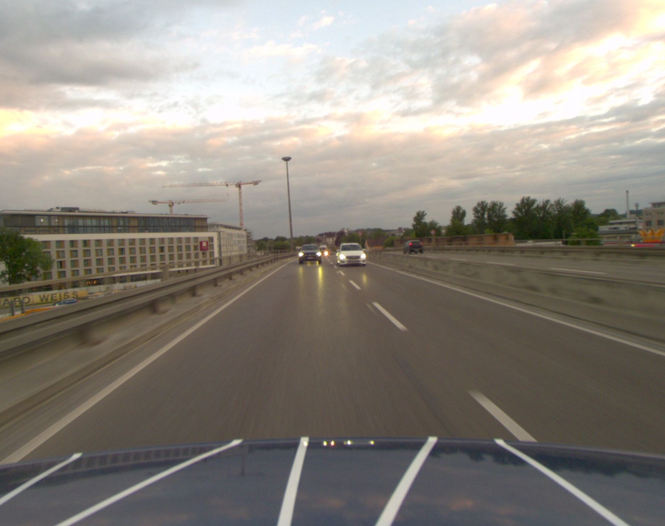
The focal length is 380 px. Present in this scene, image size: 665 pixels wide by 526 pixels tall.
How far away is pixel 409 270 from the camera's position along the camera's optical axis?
19.9 metres

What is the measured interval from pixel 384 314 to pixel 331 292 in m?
3.93

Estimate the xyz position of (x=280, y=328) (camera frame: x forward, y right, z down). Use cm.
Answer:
(761, -108, 130)

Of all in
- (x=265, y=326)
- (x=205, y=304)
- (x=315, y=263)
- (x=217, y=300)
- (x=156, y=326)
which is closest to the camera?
(x=156, y=326)

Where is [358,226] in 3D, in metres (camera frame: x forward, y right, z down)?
(48.53, 3.14, -4.62)

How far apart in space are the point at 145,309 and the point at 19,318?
63.4 metres

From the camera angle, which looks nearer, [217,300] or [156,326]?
[156,326]

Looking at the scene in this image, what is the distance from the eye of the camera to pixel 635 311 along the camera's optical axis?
699cm

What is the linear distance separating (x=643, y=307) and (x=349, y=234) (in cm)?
4229

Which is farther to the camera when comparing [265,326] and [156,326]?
[265,326]

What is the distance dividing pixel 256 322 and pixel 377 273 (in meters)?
12.2

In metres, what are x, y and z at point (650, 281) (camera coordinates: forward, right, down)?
(12.10, 9.43, 0.52)

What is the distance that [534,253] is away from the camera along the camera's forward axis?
26874mm

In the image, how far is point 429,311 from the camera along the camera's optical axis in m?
8.98

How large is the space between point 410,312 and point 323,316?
1998 millimetres

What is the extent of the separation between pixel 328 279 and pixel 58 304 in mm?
67280

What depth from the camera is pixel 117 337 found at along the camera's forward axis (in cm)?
626

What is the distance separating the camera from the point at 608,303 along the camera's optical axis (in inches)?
296

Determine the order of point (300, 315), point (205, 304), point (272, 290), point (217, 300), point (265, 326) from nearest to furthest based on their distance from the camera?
point (265, 326) → point (300, 315) → point (205, 304) → point (217, 300) → point (272, 290)

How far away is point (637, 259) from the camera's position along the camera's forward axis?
18.6 m

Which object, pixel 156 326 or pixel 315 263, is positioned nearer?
pixel 156 326

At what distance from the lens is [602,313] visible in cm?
766

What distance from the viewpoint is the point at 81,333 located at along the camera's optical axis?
5017 mm
